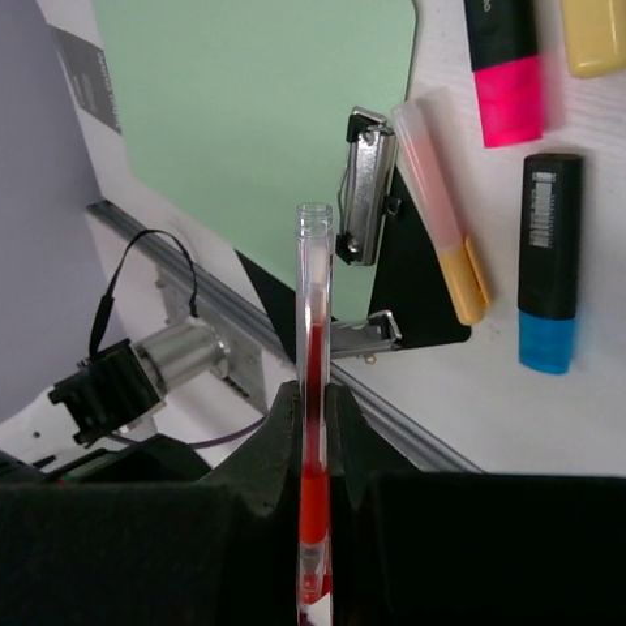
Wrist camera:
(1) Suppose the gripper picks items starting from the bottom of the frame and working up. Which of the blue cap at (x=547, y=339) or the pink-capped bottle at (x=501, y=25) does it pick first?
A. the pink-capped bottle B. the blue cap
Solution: B. the blue cap
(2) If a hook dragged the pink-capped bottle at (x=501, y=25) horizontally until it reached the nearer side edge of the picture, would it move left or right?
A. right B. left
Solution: A. right
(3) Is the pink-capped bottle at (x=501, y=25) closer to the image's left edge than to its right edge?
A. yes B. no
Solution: B. no
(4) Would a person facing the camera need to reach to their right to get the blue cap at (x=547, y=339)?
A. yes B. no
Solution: B. no
